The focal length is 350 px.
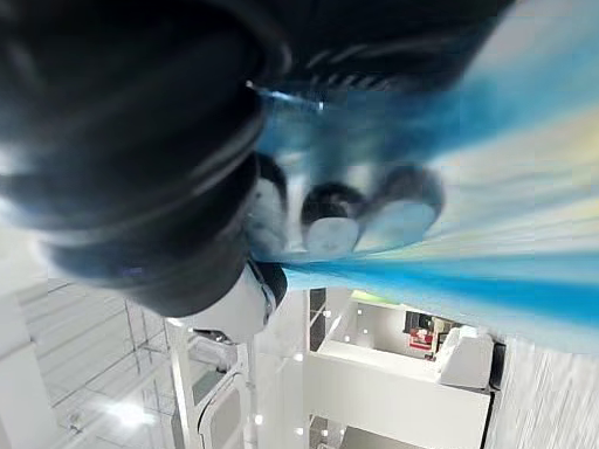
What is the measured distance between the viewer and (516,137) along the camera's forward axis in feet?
0.263

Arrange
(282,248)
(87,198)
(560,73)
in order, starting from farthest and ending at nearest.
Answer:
(282,248) → (560,73) → (87,198)

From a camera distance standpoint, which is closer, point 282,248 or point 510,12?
point 510,12

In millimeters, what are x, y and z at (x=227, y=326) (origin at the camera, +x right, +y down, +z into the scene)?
(-20, 29, 97)

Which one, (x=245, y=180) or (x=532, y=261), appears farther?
(x=532, y=261)

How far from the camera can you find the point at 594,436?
157.2 centimetres

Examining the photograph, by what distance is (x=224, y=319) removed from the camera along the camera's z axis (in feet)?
0.315

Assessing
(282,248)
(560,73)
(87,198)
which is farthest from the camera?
(282,248)

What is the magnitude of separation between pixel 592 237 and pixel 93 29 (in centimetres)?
12.2

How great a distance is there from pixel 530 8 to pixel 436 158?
3.2 centimetres

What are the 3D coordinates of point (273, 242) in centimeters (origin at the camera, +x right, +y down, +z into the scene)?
(-0.8, 0.6, 10.4)

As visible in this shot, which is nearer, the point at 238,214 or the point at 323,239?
the point at 238,214

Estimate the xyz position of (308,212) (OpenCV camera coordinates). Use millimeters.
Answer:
(3, -3, 105)

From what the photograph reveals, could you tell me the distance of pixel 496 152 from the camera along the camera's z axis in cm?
8.1

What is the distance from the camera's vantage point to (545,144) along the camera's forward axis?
0.082 metres

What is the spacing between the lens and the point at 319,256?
0.116 meters

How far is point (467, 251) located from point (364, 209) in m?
0.032

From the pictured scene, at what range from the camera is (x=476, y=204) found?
0.089 metres

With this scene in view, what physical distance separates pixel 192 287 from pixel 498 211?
0.079 meters

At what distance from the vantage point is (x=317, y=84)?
67 millimetres

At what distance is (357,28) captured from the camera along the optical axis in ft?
0.204

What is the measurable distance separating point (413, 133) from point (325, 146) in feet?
0.061
